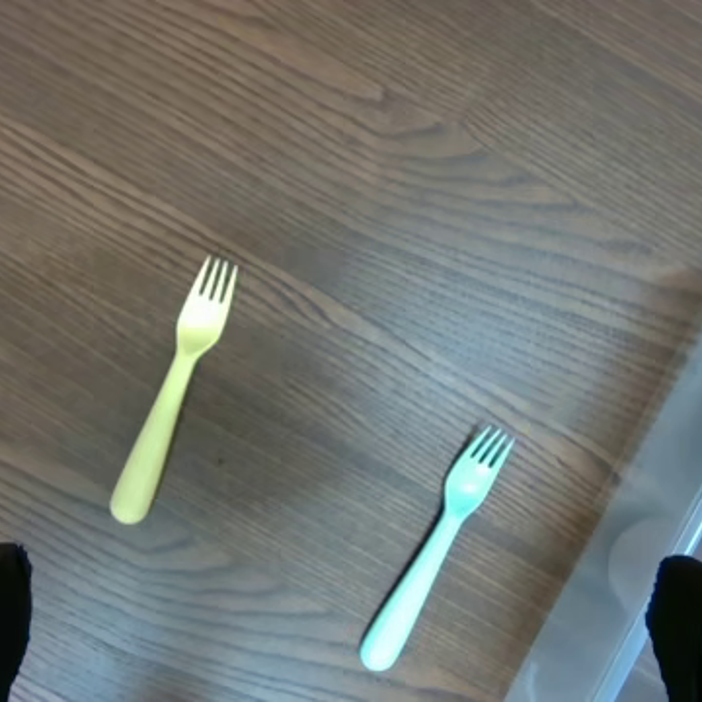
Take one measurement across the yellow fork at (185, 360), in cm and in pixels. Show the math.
Real size ≈ 16.0 cm
Edges: (125, 523), (223, 262)
Size in pixels = √((223 − 125)² + (523 − 262)²) = 279 px
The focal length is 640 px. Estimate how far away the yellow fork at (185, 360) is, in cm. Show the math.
Depth = focal length × real size / size in pixels = 640 × 16.0 / 279 = 36.7 cm
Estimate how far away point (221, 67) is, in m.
0.366
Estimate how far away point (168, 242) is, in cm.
36.6
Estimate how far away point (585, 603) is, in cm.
37.7
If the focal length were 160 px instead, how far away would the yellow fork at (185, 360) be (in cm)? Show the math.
Depth = focal length × real size / size in pixels = 160 × 16.0 / 279 = 9.2 cm
